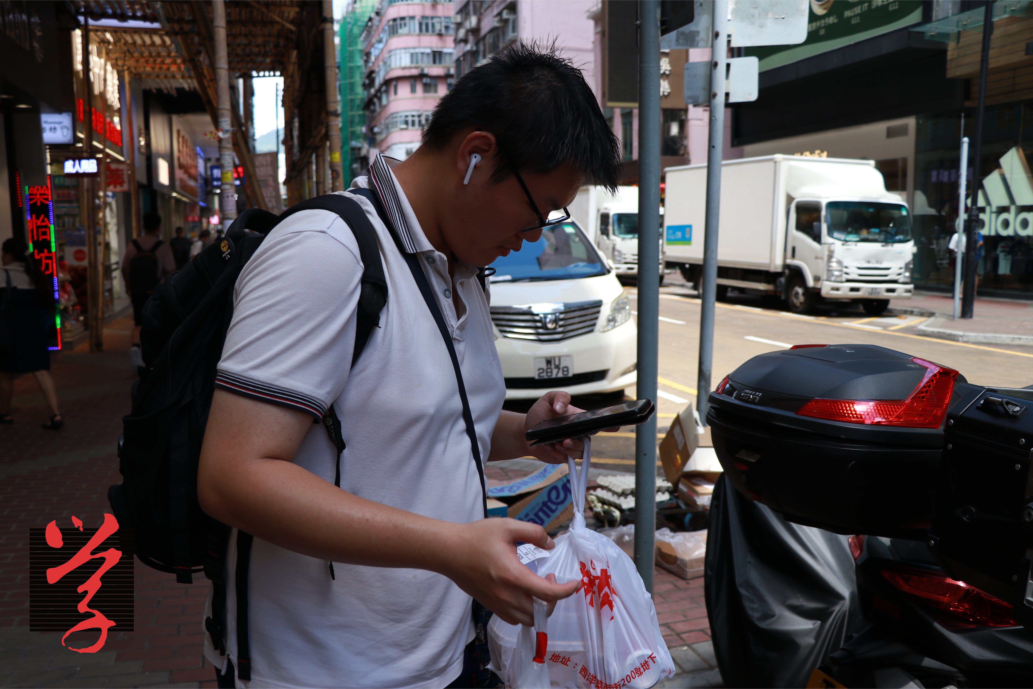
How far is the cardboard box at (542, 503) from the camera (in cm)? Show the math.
Edge pixels: (519, 520), (567, 474)
Real size ≈ 32.3 cm
Size in the image = √((567 − 519)² + (520 − 474)²) = 66 px
Focal length ≈ 800 px
Distance = focal length × real size ÷ size in the image = 800 × 32.3 ÷ 66 = 391.5 cm
